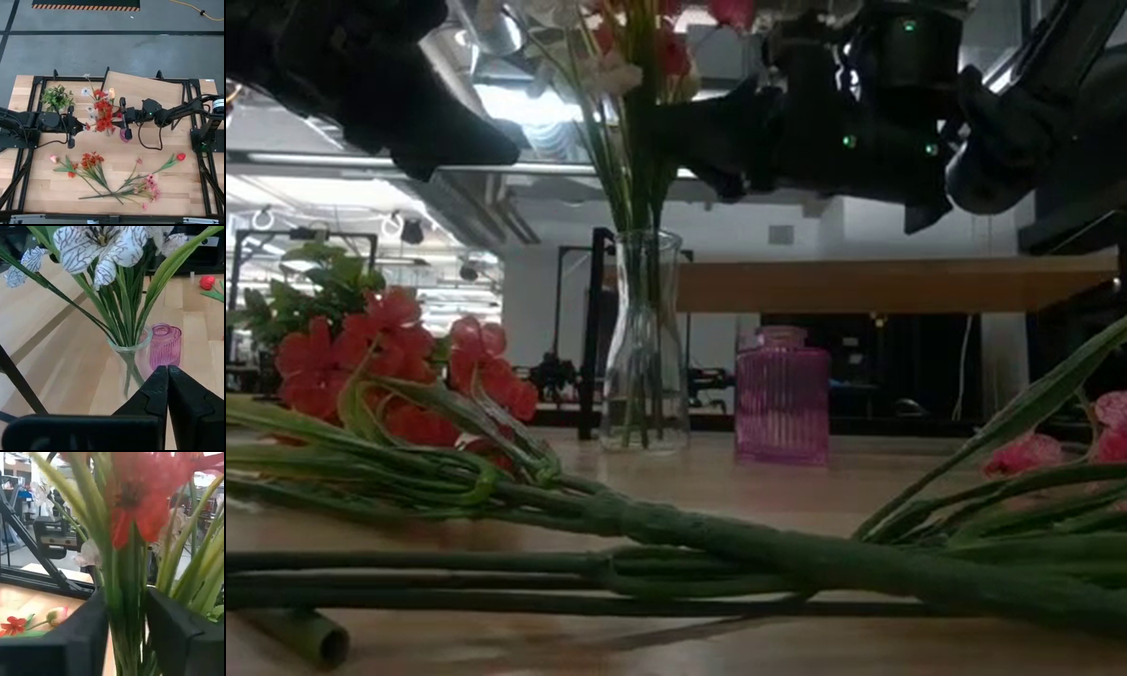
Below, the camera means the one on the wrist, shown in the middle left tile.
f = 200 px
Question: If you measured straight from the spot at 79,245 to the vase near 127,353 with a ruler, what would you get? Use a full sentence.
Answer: A string stretched from the spot at 79,245 to the vase near 127,353 would measure 11 centimetres.

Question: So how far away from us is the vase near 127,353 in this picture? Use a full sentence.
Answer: Looking through the camera, the vase near 127,353 is about 20 centimetres away.

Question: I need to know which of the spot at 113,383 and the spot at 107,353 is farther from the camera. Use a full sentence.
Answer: As for the spot at 113,383 and the spot at 107,353, the farther away is the spot at 107,353.

